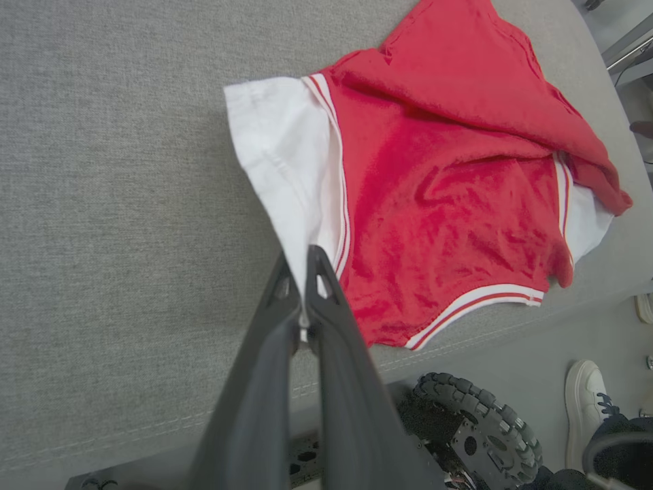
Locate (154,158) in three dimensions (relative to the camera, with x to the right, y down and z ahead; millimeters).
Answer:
(-90, -45, 163)

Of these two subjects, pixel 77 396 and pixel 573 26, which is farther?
pixel 573 26

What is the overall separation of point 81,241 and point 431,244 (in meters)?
0.213

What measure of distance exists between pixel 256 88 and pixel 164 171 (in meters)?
0.065

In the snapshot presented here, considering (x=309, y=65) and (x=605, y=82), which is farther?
(x=605, y=82)

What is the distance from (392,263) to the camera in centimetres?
22.7

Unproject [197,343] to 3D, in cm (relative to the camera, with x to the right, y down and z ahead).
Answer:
(-6.8, 5.2, 17.1)

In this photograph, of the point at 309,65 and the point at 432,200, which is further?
the point at 432,200

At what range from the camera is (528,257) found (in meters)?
0.299

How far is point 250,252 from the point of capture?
187 millimetres

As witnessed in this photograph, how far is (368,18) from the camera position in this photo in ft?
0.836

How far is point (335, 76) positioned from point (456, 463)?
506 mm

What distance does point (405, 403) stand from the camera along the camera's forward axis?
53.6 centimetres

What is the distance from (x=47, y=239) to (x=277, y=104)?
0.123m

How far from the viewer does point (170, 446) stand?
0.551 ft

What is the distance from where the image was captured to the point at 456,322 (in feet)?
0.884

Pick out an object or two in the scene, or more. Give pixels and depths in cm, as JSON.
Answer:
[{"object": "garment", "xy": [456, 191], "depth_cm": 25.8}]

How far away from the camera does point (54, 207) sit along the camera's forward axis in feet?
0.457
